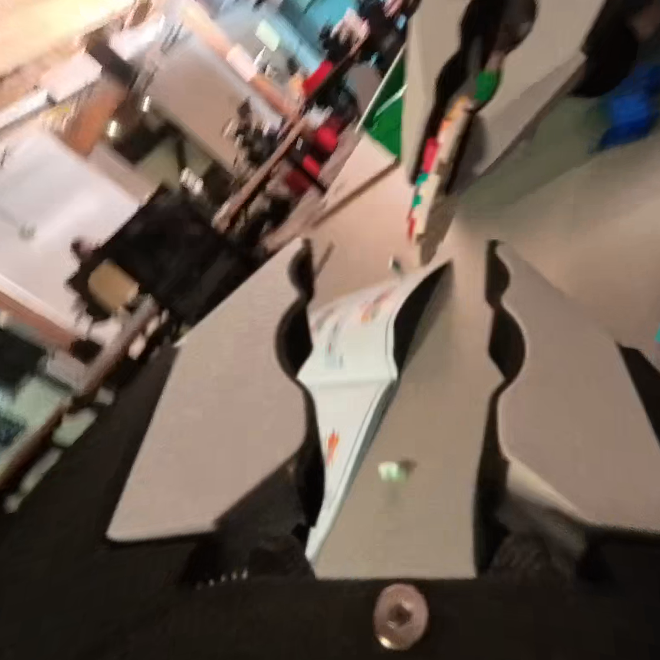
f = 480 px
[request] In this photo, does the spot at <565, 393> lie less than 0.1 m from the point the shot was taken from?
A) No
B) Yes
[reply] B
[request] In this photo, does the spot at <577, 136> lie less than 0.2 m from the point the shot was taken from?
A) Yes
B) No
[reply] B
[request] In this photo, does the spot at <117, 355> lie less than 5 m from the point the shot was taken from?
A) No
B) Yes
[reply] B
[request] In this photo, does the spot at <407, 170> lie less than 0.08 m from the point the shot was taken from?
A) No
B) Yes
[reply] A
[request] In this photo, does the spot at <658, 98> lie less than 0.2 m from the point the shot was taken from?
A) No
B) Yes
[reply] A
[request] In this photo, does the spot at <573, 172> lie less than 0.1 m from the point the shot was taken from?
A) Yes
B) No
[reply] B
